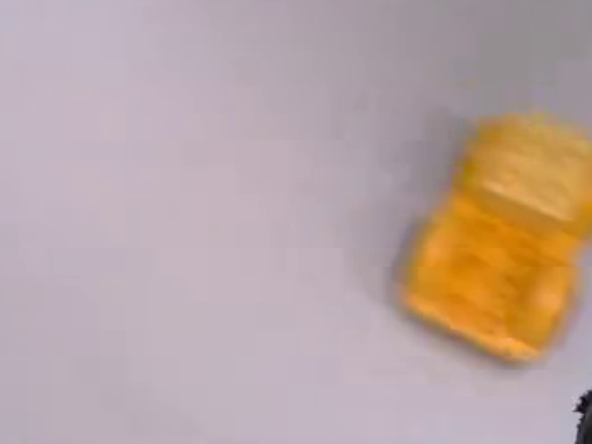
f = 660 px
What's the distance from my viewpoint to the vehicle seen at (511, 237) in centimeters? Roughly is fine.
26
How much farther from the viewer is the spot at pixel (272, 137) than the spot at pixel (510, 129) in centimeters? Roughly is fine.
5
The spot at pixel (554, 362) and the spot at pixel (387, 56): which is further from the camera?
spot at pixel (387, 56)
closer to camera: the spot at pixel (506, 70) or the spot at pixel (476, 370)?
spot at pixel (476, 370)
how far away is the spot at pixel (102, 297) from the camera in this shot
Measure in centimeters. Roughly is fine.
28
